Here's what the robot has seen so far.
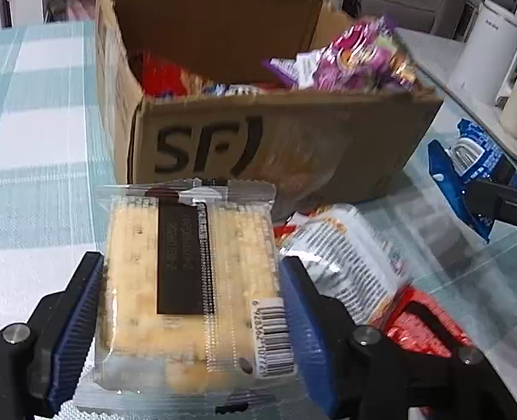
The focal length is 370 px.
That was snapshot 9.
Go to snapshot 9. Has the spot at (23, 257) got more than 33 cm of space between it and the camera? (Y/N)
N.
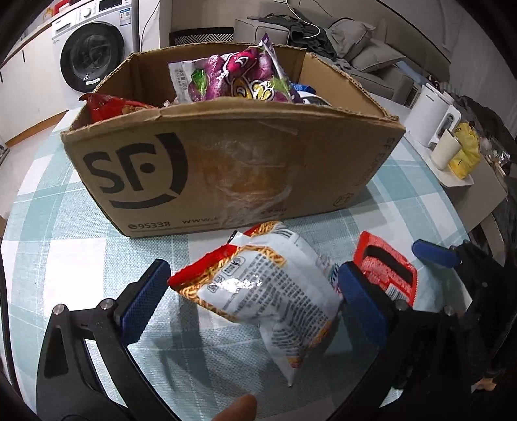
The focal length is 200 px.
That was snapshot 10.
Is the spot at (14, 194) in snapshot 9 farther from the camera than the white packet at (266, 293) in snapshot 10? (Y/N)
Y.
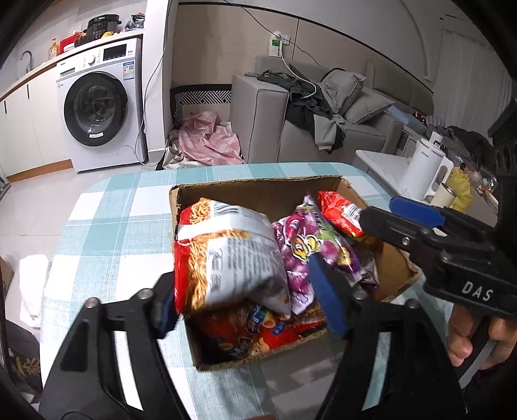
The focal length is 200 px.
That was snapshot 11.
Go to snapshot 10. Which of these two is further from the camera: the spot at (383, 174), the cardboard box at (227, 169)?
spot at (383, 174)
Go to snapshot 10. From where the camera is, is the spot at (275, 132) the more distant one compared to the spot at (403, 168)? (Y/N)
N.
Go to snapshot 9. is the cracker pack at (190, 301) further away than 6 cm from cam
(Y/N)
Y.
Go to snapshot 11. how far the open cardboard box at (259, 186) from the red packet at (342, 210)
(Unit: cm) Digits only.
8.3
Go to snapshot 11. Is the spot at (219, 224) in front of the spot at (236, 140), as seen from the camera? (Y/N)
Y.
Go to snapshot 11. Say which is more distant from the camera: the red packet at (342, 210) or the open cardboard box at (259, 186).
open cardboard box
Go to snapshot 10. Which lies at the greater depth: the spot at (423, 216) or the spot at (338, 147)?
spot at (423, 216)
